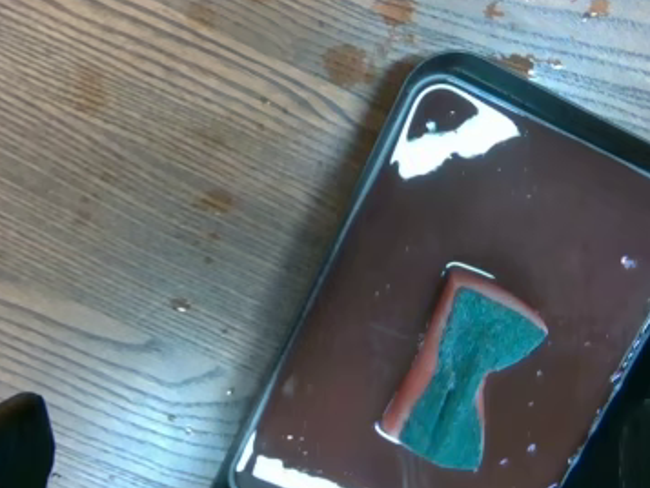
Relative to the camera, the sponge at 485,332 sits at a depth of 28.9 cm.
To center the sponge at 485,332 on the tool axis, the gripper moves 7.2 cm to the right and 10.5 cm down.
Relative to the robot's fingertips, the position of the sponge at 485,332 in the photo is higher.
